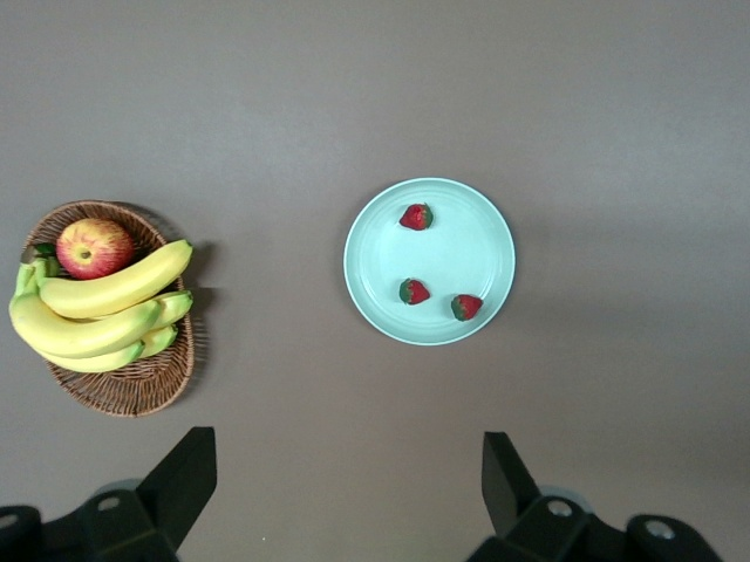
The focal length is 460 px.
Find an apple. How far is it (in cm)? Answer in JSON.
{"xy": [95, 248], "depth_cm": 50.3}
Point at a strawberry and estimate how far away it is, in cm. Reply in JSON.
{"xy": [417, 217], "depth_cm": 51.5}
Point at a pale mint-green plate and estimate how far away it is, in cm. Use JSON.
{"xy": [464, 254], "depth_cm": 54.6}
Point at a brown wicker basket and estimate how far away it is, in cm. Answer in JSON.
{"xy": [147, 385], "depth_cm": 60.2}
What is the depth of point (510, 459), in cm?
12.8
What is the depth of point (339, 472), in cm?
62.7
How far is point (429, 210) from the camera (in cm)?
52.5
